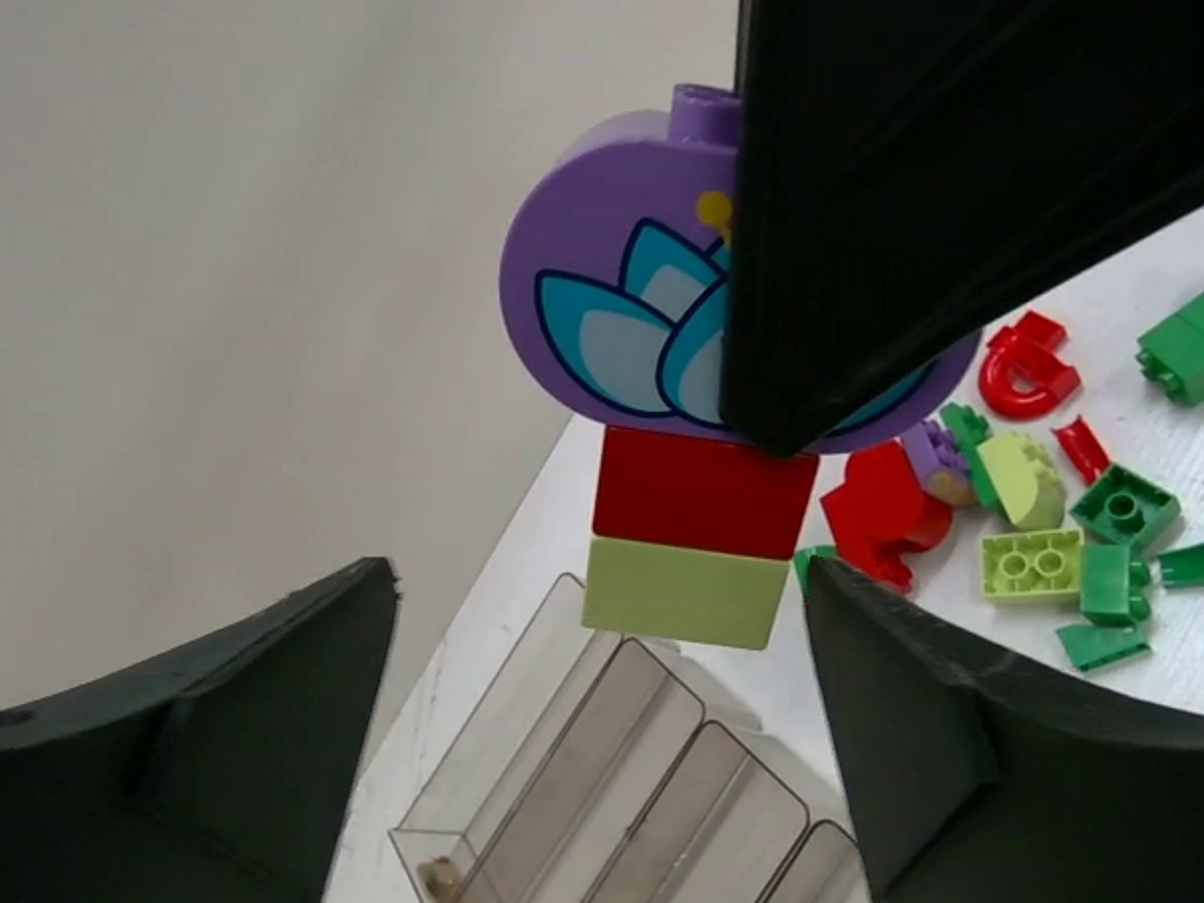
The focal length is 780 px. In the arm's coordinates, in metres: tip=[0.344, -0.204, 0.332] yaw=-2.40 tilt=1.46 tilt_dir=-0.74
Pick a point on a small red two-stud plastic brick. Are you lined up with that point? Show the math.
Small red two-stud plastic brick: pixel (1023, 349)
Spot straight below the gripper: (1051, 789)
Offset right in the image ≈ 0.051 m (as if seen from straight overhead; perspective puts the point's pixel left of the landing spot)
Offset up in the image ≈ 0.217 m
Image right, in the arm's axes = (cos(yaw), sin(yaw)) = (cos(-2.40), sin(-2.40)) = (-0.737, -0.675)
Image up, in the arm's axes = (-sin(yaw), cos(yaw)) = (0.675, -0.737)
Move = offset right · image right + offset up · image up = 0.051 · (-0.737, -0.675) + 0.217 · (0.675, -0.737) = (0.109, -0.194) m
Goal = tip + move = (0.344, -0.204) + (0.109, -0.194) = (0.453, -0.398) m
Distance to move = √(0.109² + (-0.194)²) = 0.223 m
Lined up (within 0.02 m)? 0.223 ≥ 0.02, so no
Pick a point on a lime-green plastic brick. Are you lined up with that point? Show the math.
Lime-green plastic brick: pixel (1027, 567)
Spot straight below the gripper: (1051, 789)
Offset right in the image ≈ 0.021 m (as if seen from straight overhead; perspective puts the point's pixel left of the landing spot)
Offset up in the image ≈ 0.096 m
Image right, in the arm's axes = (cos(yaw), sin(yaw)) = (cos(-2.40), sin(-2.40)) = (-0.737, -0.675)
Image up, in the arm's axes = (-sin(yaw), cos(yaw)) = (0.675, -0.737)
Move = offset right · image right + offset up · image up = 0.021 · (-0.737, -0.675) + 0.096 · (0.675, -0.737) = (0.049, -0.085) m
Goal = tip + move = (0.344, -0.204) + (0.049, -0.085) = (0.393, -0.289) m
Distance to move = √(0.049² + (-0.085)²) = 0.098 m
Lined up (within 0.02 m)? 0.098 ≥ 0.02, so no
